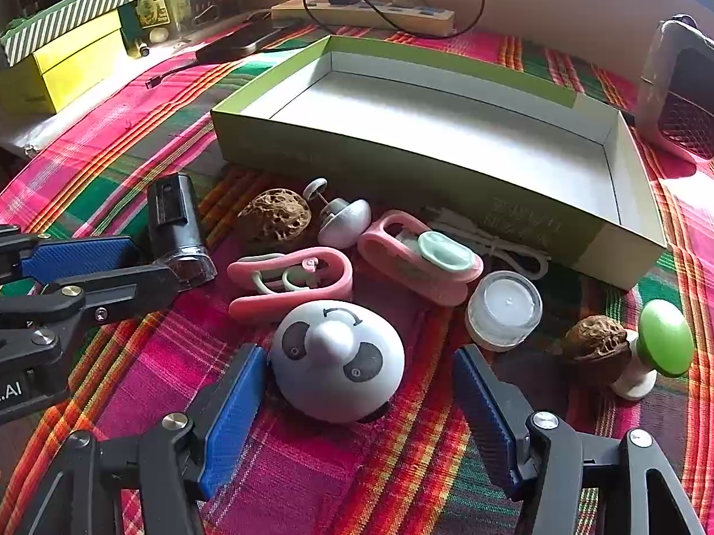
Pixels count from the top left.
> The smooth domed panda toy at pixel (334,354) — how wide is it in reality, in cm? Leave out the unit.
4.4
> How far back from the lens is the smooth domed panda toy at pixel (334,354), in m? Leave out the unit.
0.104
